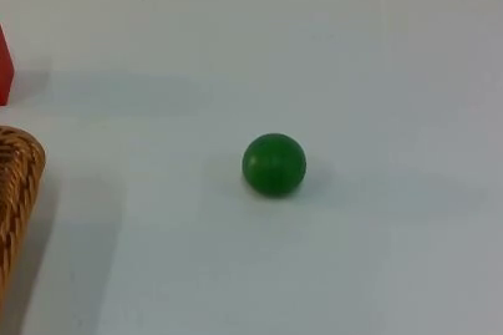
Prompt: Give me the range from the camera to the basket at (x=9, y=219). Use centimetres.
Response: Roughly 45.9 centimetres

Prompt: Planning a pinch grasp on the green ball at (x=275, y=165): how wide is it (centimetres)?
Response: Roughly 4.4 centimetres

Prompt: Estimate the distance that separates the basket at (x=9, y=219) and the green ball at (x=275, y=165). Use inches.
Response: Roughly 7.2 inches

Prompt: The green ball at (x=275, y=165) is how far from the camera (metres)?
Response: Roughly 0.515 metres

